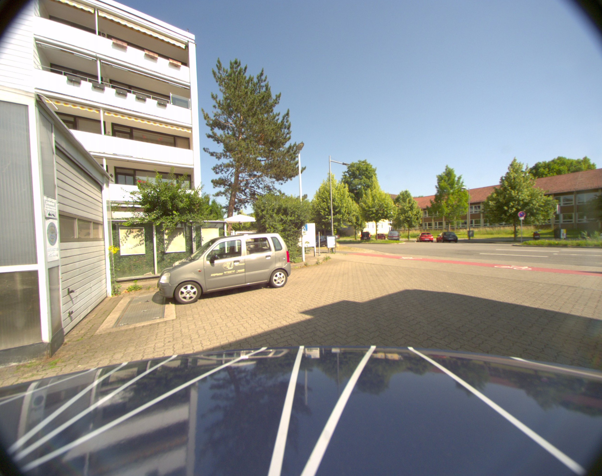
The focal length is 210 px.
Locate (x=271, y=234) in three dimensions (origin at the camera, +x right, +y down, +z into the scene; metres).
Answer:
(-1.26, -0.25, 8.73)

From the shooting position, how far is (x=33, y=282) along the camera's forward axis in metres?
2.64

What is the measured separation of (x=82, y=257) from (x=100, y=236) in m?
1.49

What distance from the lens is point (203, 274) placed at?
16.7ft

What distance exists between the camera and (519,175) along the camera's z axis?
22506 mm

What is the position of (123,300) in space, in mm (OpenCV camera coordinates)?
(-5042, 1699, 5964)

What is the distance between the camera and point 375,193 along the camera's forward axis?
2764cm

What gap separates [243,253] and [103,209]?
13.3ft

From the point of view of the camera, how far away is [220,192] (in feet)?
46.1

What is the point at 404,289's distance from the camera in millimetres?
6258

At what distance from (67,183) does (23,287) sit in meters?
2.26

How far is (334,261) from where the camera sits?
13145 millimetres

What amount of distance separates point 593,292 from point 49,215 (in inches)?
452

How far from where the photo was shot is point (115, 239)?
648cm

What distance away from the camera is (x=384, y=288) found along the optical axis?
6.48m

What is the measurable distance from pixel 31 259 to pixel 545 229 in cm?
6919

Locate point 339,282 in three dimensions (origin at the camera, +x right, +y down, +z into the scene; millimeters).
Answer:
(1352, 1513, 7611)

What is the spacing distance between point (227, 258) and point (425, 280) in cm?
659

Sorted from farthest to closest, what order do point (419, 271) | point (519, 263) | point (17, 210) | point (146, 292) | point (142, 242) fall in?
point (519, 263) > point (419, 271) > point (142, 242) > point (146, 292) > point (17, 210)

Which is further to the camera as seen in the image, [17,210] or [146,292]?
[146,292]

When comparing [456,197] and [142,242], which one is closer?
[142,242]

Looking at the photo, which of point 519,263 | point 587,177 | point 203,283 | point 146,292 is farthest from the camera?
point 587,177
